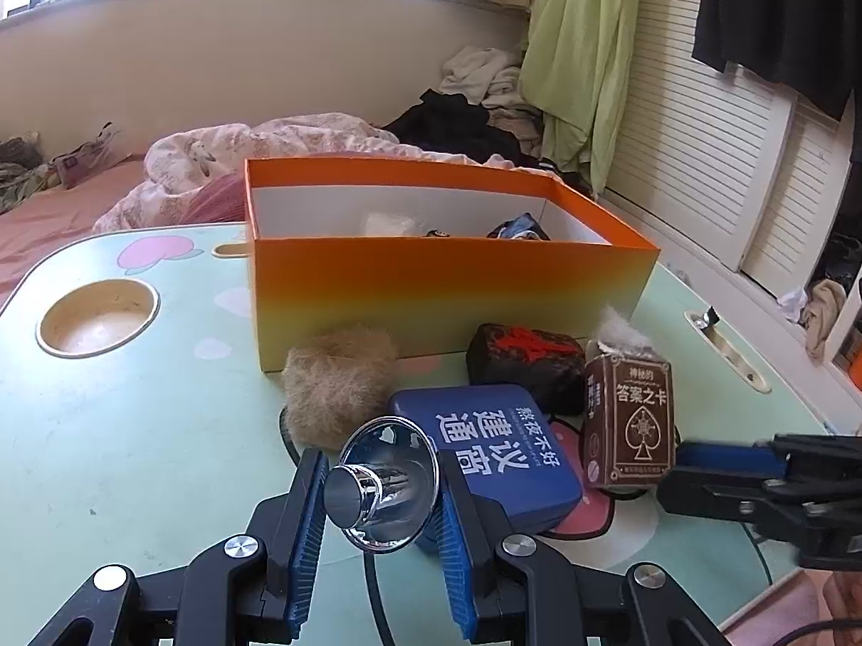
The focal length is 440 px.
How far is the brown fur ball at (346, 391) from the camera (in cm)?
16.6
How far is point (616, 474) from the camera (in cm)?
14.4
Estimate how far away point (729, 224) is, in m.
0.722
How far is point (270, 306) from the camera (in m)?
0.170
